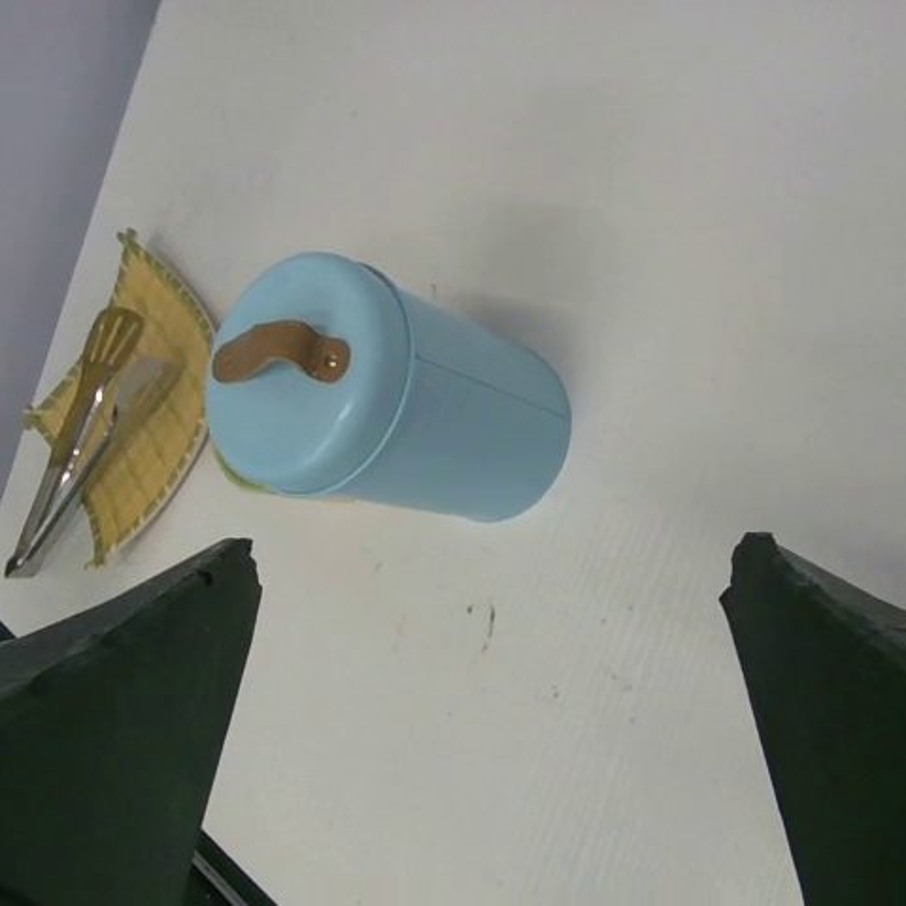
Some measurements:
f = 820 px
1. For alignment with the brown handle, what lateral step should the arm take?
8.4 centimetres to the left
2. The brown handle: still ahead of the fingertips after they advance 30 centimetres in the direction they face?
no
